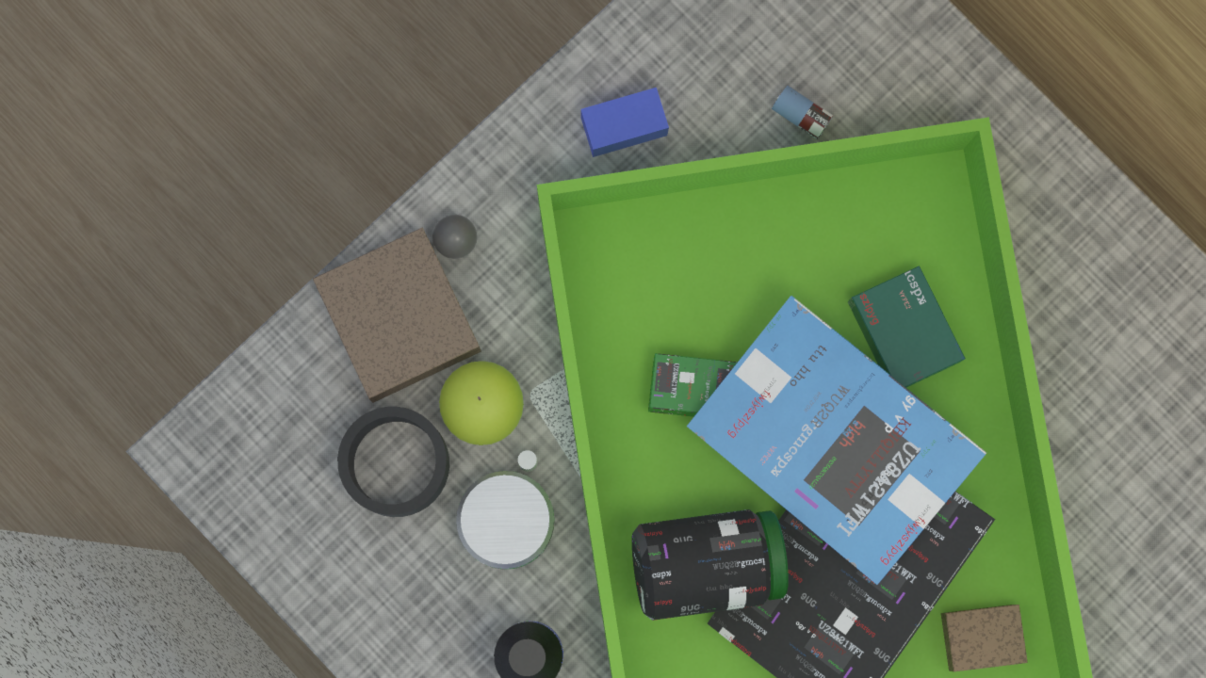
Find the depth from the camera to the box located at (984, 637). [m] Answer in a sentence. The distance between the camera and the box located at (984, 637) comes out to 1.72 m.
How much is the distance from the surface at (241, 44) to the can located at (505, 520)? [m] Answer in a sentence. The real-world distance between the surface at (241, 44) and the can located at (505, 520) is approximately 1.05 m.
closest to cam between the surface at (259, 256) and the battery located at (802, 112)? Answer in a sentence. From the camera's viewpoint, the closer of the surface at (259, 256) and the battery located at (802, 112) is the battery located at (802, 112).
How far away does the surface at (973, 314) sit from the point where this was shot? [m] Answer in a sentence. The surface at (973, 314) has a depth from the camera of 1.78 m.
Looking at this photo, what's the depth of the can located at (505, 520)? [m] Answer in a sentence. The depth of the can located at (505, 520) is 1.72 m.
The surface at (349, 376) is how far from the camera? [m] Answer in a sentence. Relative to the camera, the surface at (349, 376) sits at a depth of 1.77 m.
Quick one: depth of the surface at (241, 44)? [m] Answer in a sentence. Looking through the camera, the surface at (241, 44) is about 2.54 m away.
